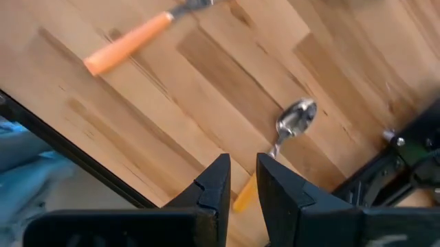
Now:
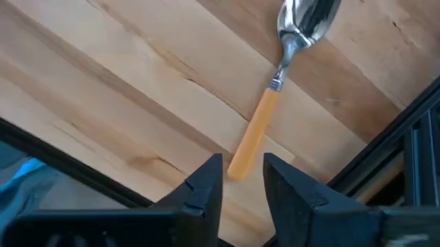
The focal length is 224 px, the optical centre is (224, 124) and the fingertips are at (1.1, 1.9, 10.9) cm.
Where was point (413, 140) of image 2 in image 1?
[350, 199]
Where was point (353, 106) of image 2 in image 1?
[318, 172]
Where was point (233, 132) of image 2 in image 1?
[240, 181]
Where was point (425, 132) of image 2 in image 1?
[356, 195]
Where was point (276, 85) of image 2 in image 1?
[272, 156]
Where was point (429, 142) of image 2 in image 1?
[356, 201]
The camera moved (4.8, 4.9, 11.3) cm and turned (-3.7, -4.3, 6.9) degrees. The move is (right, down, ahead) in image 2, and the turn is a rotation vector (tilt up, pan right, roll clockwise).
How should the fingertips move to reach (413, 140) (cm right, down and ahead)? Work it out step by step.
Match in image 1: (350, 199)
Lens distortion: small
Corrected for the turn = (350, 199) rotated by (3.7, 4.3, -6.9) degrees = (378, 169)
Parallax in x = 378 - 413 = -35 px
Pixels from centre = 378 - 224 = 154 px
Depth = (focal length * move right - pixels from centre * move ahead) / parallax = (224 * 4.8 - 154 * 11.3) / (-35) = (1075.2 - 1740.2) / (-35) = -665 / (-35) = 19.0 cm
Right of the camera ≈ 16.3 cm
Down from the camera ≈ 1.4 cm
From the fingertips = (right, down, depth) - fingertips = (16.3, 1.4, 19.0) - (1.1, 1.9, 10.9) = (15.2, -0.5, 8.1) cm
Between the fingers? no
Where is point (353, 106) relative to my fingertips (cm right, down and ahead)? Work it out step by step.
Match in image 1: (318, 172)
Lens distortion: small
Corrected for the turn = (318, 172) rotated by (3.7, 4.3, -6.9) degrees = (342, 146)
Parallax in y = 146 - 106 = 40 px
Pixels from centre = 146 - 124 = 22 px
Depth = (focal length * move down - pixels from centre * move ahead) / parallax = (224 * 4.9 - 22 * 11.3) / 40 = (1097.6 - 248.6) / 40 = 849 / 40 = 21.2 cm
Right of the camera = (x - centre x) * depth / focal length = (353 - 224) * 21.2 / 224 = 12.2 cm
Down from the camera = (y - centre y) * depth / focal length = (106 - 124) * 21.2 / 224 = -1.7 cm
From the fingertips = (right, down, depth) - fingertips = (12.2, -1.7, 21.2) - (1.1, 1.9, 10.9) = (11.1, -3.6, 10.3) cm
Between the fingers? no
